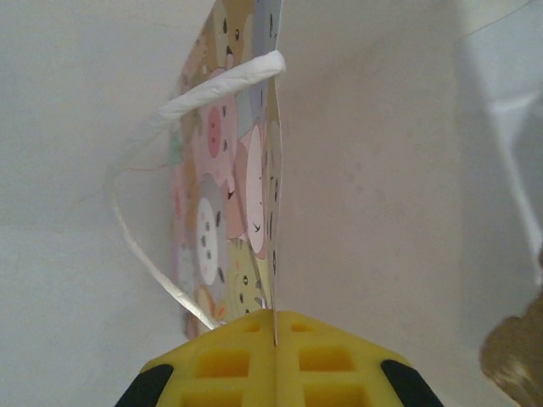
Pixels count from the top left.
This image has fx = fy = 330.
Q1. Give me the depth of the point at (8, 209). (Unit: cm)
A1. ~32.9 cm.

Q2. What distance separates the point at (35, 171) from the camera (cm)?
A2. ~34.8 cm.

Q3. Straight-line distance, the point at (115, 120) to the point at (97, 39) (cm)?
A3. ~11.7 cm.

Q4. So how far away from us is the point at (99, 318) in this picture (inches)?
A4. ~13.0 in.

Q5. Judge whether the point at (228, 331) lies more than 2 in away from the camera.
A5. Yes.

